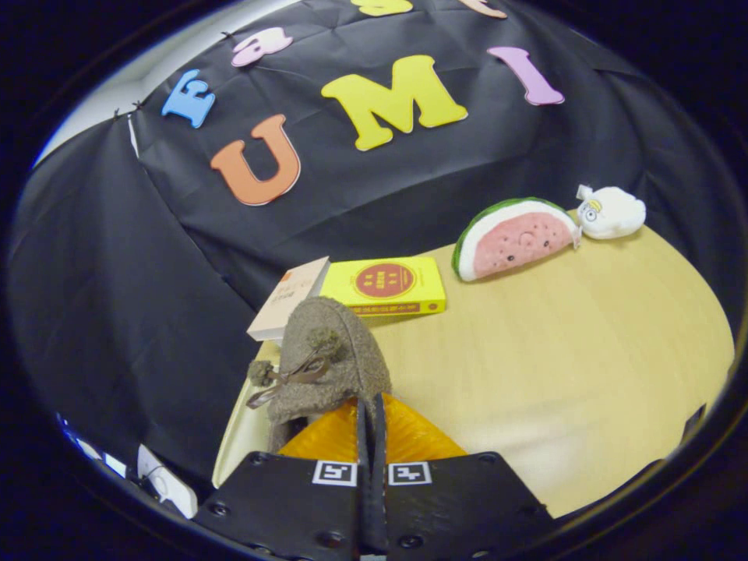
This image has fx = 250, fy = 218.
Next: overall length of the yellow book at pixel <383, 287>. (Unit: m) 0.268
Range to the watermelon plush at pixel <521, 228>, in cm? 44.4
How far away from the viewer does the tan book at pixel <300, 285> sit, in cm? 64.5
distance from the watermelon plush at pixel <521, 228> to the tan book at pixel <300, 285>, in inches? 21.9
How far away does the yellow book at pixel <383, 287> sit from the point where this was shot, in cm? 54.2
